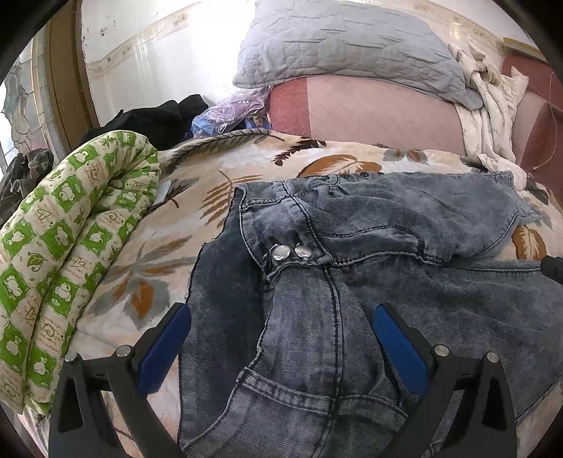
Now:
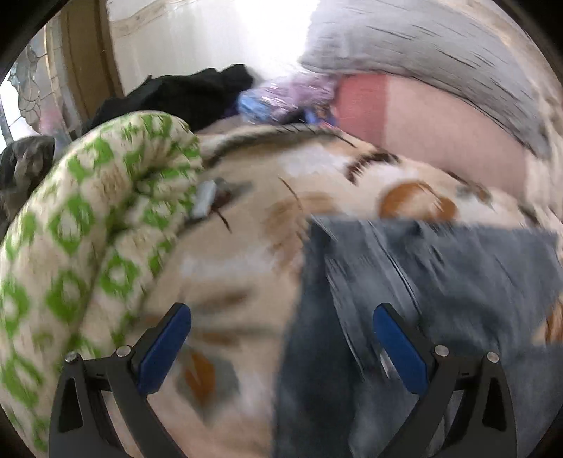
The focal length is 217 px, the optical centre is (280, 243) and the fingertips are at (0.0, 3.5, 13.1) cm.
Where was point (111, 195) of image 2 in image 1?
[95, 180]
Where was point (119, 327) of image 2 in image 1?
[92, 273]
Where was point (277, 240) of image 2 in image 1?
[211, 207]
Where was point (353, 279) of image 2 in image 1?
[257, 211]
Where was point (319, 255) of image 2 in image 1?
[237, 207]
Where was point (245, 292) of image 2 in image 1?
[184, 240]
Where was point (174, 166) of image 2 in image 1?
[139, 168]
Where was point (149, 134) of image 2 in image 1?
[120, 143]
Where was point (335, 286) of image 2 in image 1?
[243, 219]
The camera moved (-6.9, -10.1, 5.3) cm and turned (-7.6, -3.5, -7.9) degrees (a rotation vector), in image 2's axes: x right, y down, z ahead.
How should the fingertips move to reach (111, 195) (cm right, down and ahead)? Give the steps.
Match in image 1: (95, 180)
Lens distortion: too large to triangulate
Depth ≈ 14.6 cm
Right of the camera ≈ -15.2 cm
Down from the camera ≈ -4.3 cm
From the fingertips = (right, down, depth) − fingertips = (-15.2, -4.3, 14.6) − (0.0, 3.5, 13.1) = (-15.2, -7.8, 1.5) cm
Would the fingertips close on that exact spot? no
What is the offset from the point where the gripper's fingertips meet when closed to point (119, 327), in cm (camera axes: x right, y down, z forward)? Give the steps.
Match in image 1: (92, 273)
Lens distortion: too large to triangulate
Depth ≈ 15.5 cm
Right of the camera ≈ -15.7 cm
Down from the camera ≈ 8.2 cm
From the fingertips = (right, down, depth) − fingertips = (-15.7, 8.2, 15.5) − (0.0, 3.5, 13.1) = (-15.7, 4.7, 2.4) cm
Would the fingertips close on that exact spot? no
